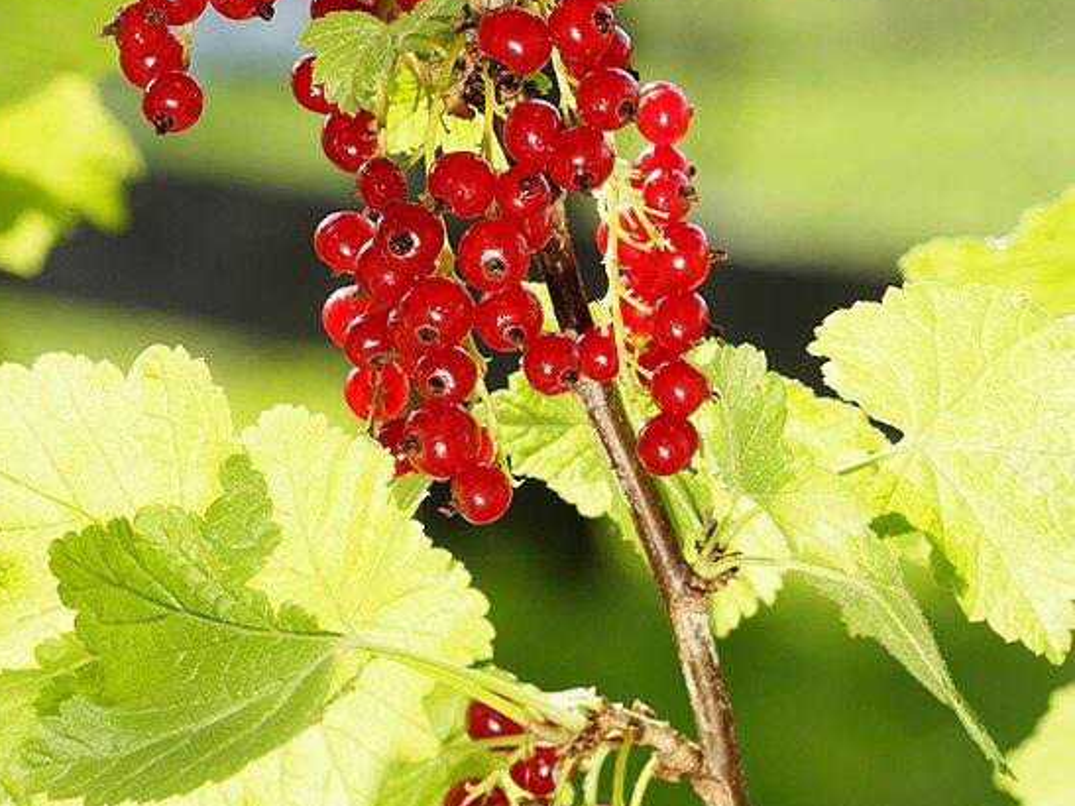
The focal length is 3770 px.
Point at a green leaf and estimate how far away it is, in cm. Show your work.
Pixel: (812, 525)
Edges: (708, 362), (997, 763)
Apparent size = sqrt((997 - 708)^2 + (763 - 362)^2) = 494 px
True size ≈ 6.5 cm
Depth = focal length * true size / apparent size = 3770 * 6.5 / 494 = 49.6 cm
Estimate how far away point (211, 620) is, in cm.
50.4
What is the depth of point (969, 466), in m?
0.517
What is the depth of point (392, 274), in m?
0.496
